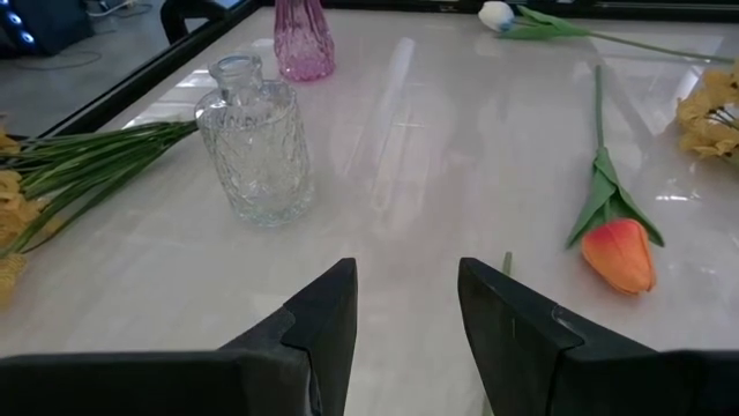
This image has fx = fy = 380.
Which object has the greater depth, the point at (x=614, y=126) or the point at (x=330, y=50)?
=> The point at (x=330, y=50) is more distant.
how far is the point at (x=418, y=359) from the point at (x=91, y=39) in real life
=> Around 3544 millimeters, point to point.
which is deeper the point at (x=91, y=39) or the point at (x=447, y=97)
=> That would be the point at (x=91, y=39).
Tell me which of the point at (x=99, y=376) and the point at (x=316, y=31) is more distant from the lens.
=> The farther one is the point at (x=316, y=31).
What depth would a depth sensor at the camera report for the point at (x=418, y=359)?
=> The depth is 197 millimeters.
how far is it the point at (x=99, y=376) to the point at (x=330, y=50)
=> Approximately 448 millimeters.
